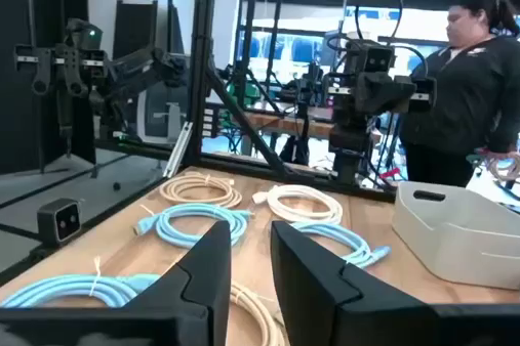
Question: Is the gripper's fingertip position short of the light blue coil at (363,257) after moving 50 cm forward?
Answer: no

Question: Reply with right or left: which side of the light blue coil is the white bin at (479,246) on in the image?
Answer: right

